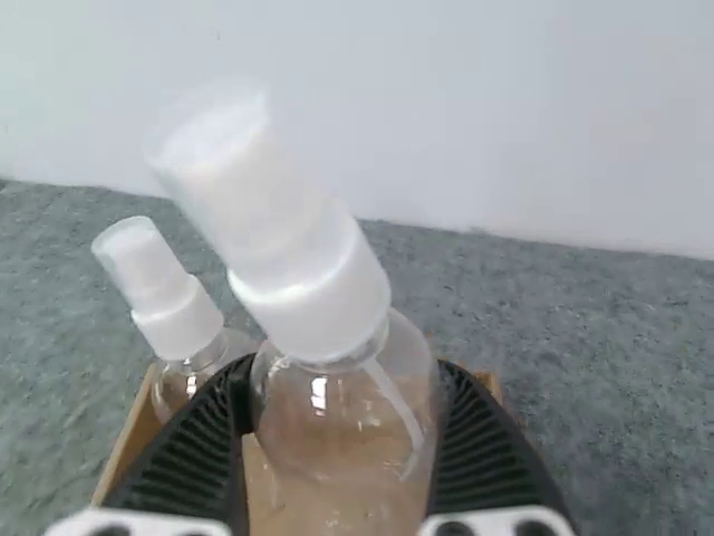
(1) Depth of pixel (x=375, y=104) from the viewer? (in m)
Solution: About 0.370 m.
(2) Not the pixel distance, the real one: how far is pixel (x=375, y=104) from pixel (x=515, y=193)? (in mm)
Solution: Roughly 130 mm.
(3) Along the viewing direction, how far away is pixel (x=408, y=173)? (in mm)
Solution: 406 mm from the camera.
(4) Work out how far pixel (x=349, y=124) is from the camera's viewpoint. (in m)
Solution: Pixel (x=349, y=124) sits about 0.386 m away.
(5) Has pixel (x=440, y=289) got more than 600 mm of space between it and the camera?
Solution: No
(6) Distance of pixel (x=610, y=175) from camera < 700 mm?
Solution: Yes
